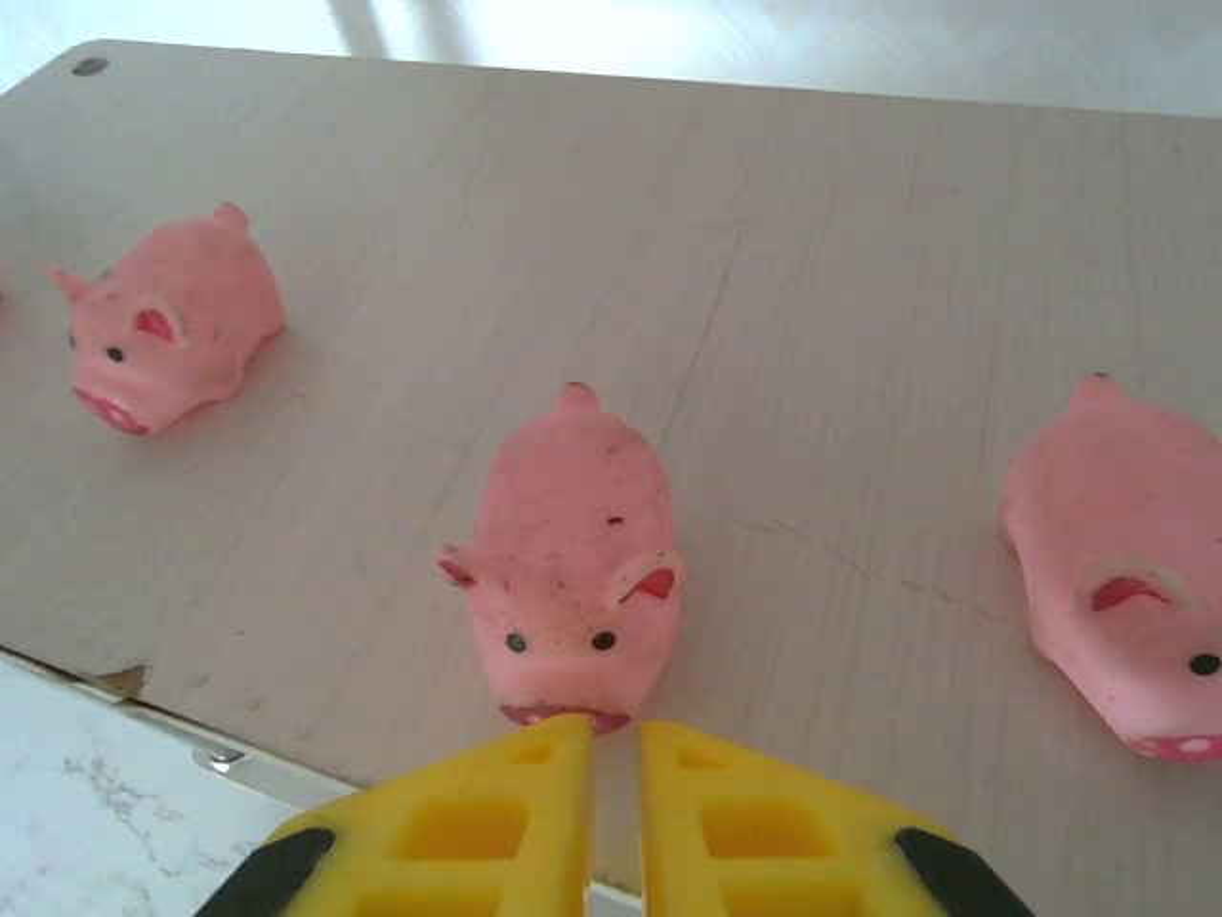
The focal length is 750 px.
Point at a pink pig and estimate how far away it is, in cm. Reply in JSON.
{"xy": [1114, 495], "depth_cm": 9.5}
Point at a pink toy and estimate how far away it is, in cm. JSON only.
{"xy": [569, 572], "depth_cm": 9.6}
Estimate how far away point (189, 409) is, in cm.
15.2
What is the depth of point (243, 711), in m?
0.118
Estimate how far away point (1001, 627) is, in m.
0.112
